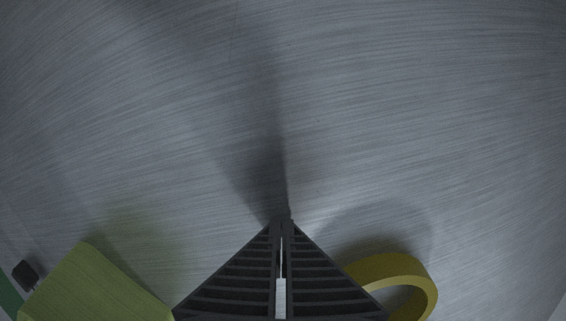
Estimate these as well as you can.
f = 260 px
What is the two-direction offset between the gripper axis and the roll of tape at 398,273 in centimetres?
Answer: You'd go 7.4 cm to the right and 2.3 cm down.
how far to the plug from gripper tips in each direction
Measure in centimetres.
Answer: It needs 29.1 cm to the left, 8.8 cm down and 1.4 cm back.
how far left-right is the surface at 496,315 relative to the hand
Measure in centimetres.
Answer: 27.8 cm to the right, more or less.
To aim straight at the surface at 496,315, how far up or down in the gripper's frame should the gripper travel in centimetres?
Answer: That's 16.9 cm down, gripper frame.
